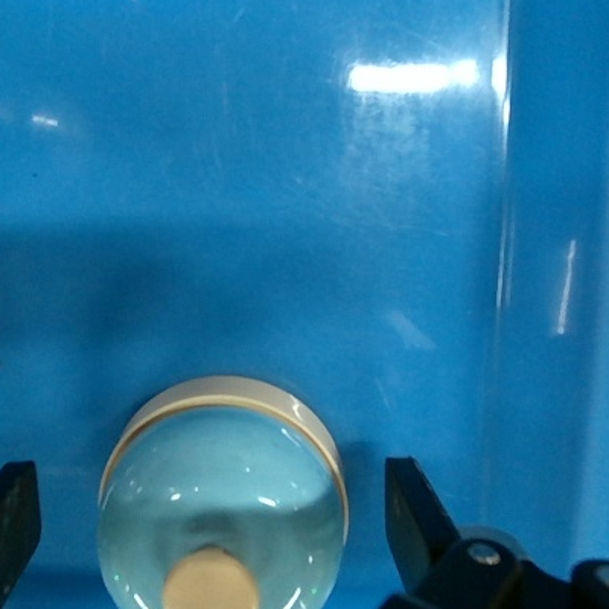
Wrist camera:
<question>Are the gripper fingertips closer than 2 inches to the pale blue bell seen at x=226, y=495? Write 1 for yes and 0 for no.</question>
<answer>1</answer>
